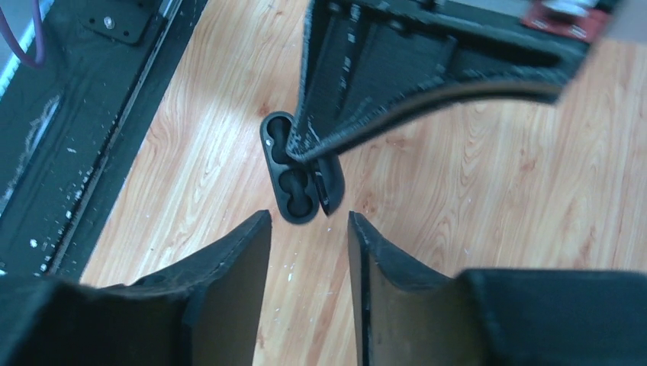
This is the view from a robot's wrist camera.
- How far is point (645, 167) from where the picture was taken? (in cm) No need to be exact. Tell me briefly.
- The estimated depth of point (645, 167) from the camera is 45 centimeters.
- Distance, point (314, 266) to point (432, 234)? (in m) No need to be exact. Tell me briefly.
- In the real scene, point (314, 266) and point (432, 234) are separated by 0.15 meters, point to point.
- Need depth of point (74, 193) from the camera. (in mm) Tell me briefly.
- The camera is separated from point (74, 193) by 357 millimeters.
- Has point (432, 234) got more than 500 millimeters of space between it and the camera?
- no
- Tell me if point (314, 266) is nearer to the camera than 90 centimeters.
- yes
